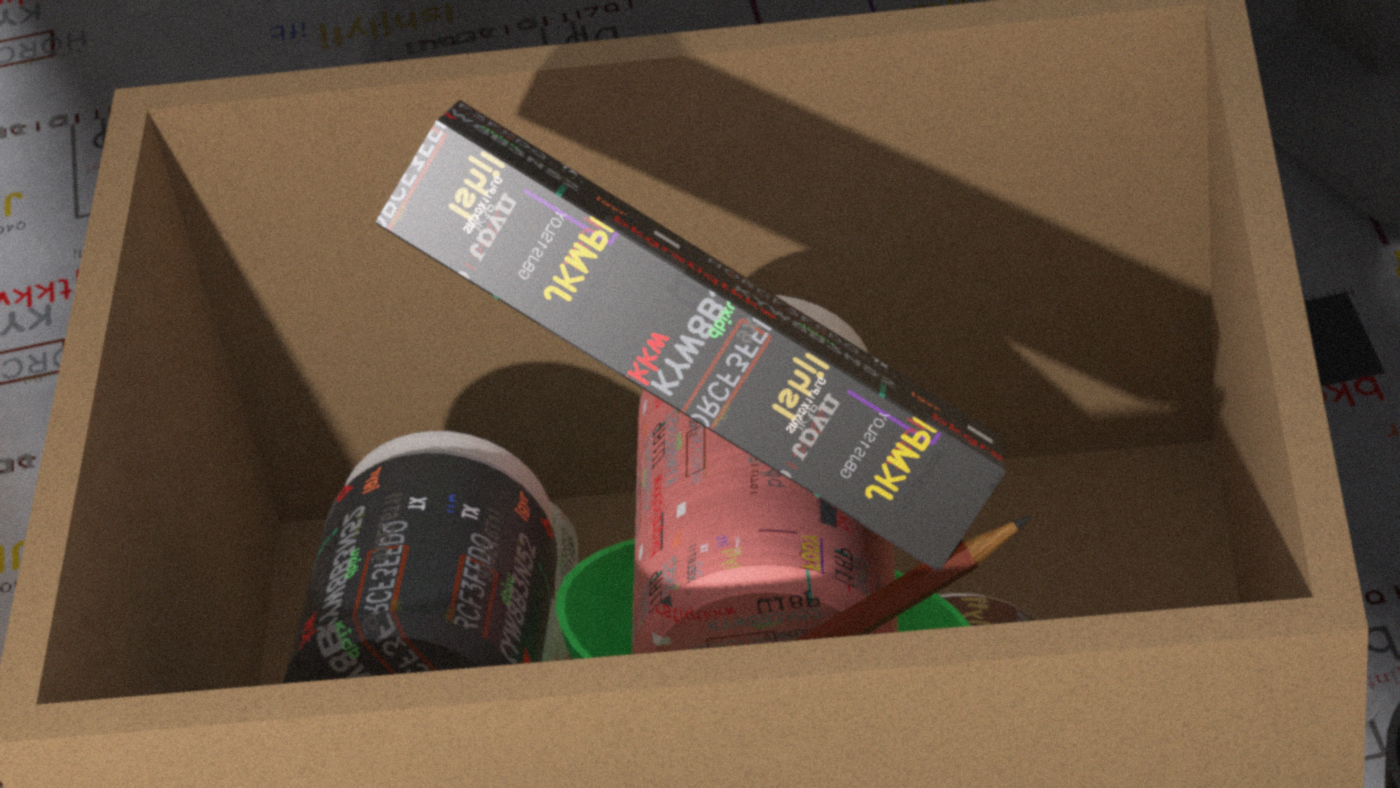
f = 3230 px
Tell me the distance from the viewpoint to the box located at (695, 334). I need it in cm.
It's about 99.4cm away.
Report the depth value at pixel (431, 505). I need it in cm.
It's about 107.9cm away.
From this vantage point, how far off is the jar located at (429, 564)? I need it in cm.
About 105.2cm from the camera.
Which of these two is further from the camera: pixel (690, 259), pixel (904, 318)?
Looks like pixel (904, 318).
Work out which of pixel (577, 591) and pixel (33, 228) is closer to the camera.
Looks like pixel (577, 591).
If I'm looking through this camera, how far away is pixel (666, 83)? I need it in cm.
113.6cm from the camera.
i need the depth for pixel (1060, 185)
I need it in cm.
Roughly 117.0cm.
